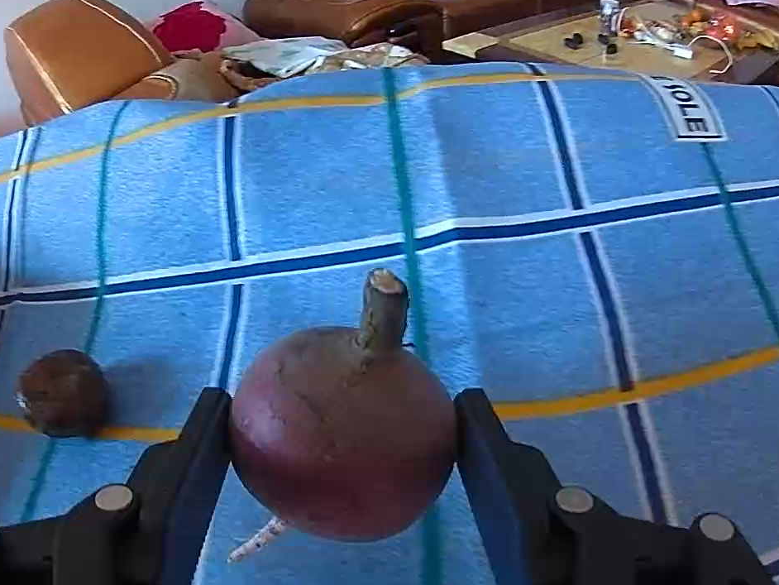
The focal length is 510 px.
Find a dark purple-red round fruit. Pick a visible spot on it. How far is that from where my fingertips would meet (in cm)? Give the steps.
Where the fingertips would meet: pixel (344, 409), depth ~ 12.9 cm
Dark purple-red round fruit: pixel (343, 461), depth ~ 9.0 cm
Forward = object depth - fingertip depth = 9.0 - 12.9 = -3.9 cm
Right of the fingertips ~ 0.0 cm
Down from the fingertips ~ -0.1 cm
Distance = sqrt(forward**2 + right**2 + down**2) = sqrt((-3.9)**2 + 0.0**2 + (-0.1)**2) = 3.9 cm
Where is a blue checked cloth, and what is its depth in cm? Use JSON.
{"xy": [624, 295], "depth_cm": 18.1}
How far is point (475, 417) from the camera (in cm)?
10.0
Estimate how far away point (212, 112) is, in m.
0.24
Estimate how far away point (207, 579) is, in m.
0.14
